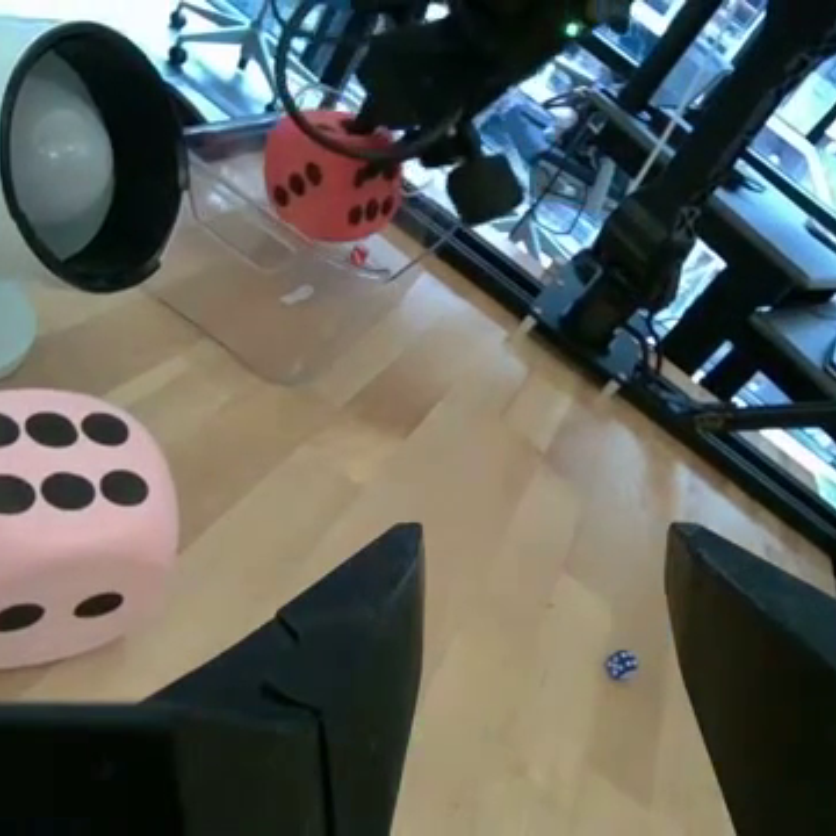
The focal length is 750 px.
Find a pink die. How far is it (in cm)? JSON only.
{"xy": [35, 507], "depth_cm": 27.7}
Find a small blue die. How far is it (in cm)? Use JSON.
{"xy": [625, 660], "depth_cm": 56.6}
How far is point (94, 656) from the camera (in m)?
0.344
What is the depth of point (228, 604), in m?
0.407
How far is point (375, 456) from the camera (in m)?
0.578
